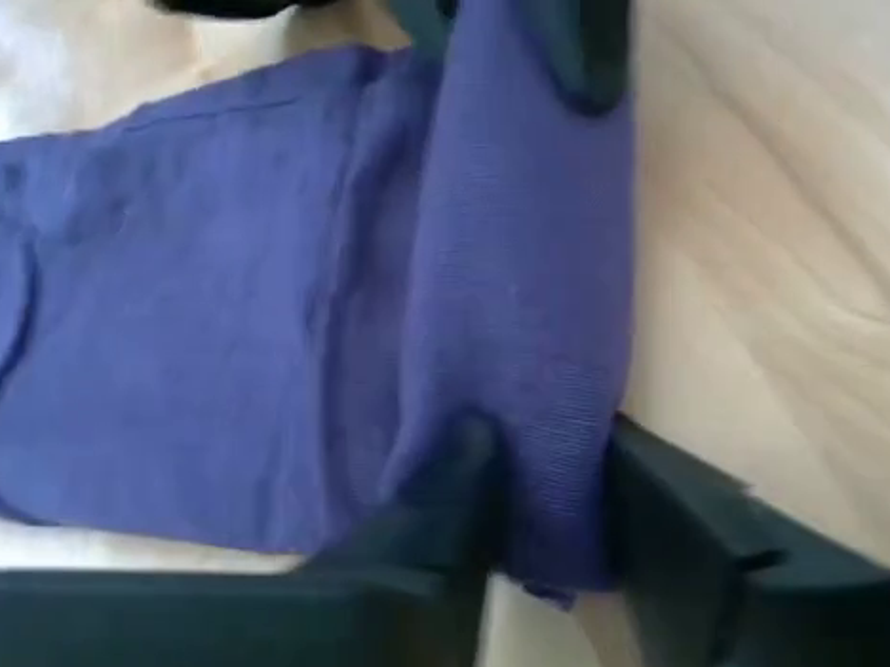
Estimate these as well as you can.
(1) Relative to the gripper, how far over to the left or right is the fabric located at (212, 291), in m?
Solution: Estimate: 0.083 metres left.
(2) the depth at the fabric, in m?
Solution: Estimated at 0.158 metres.
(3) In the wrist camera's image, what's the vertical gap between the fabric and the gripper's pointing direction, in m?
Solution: About 0.015 metres up.
